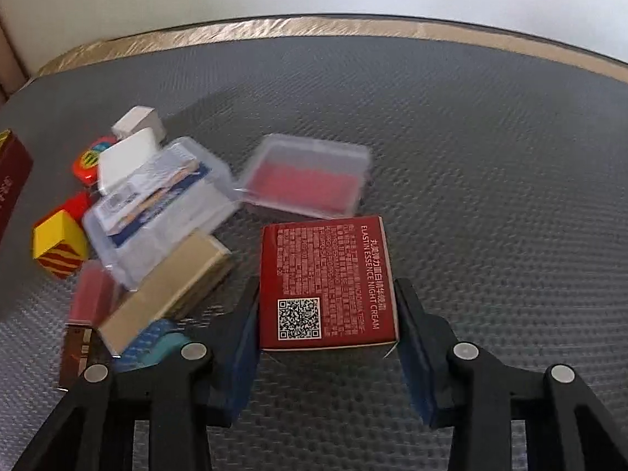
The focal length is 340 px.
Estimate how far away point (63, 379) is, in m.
0.118
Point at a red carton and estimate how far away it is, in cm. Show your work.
Position in the image: (325, 273)
Opposite edges: (260, 286), (391, 280)
Apparent span = √((391 - 260)² + (286 - 280)²) = 131 px
Physical span ≈ 4.1 cm
Depth = focal length · physical span / apparent span = 340 · 4.1 / 131 = 10.6 cm
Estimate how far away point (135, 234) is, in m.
0.165
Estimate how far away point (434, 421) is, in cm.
6.2
